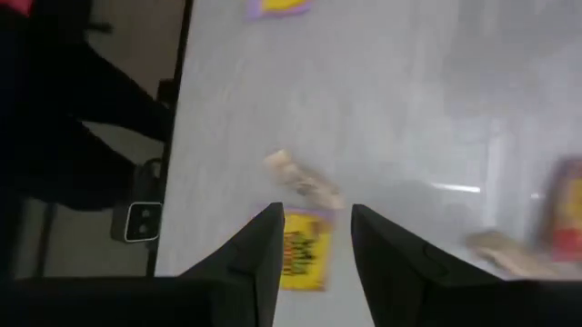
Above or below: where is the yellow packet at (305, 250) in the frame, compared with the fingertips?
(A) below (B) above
A
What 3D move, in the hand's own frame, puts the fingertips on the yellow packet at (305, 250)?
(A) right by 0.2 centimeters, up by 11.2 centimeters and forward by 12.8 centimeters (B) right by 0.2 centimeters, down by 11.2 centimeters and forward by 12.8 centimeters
B
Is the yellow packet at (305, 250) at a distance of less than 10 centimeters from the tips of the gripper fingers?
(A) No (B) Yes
A
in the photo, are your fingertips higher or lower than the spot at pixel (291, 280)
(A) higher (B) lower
A
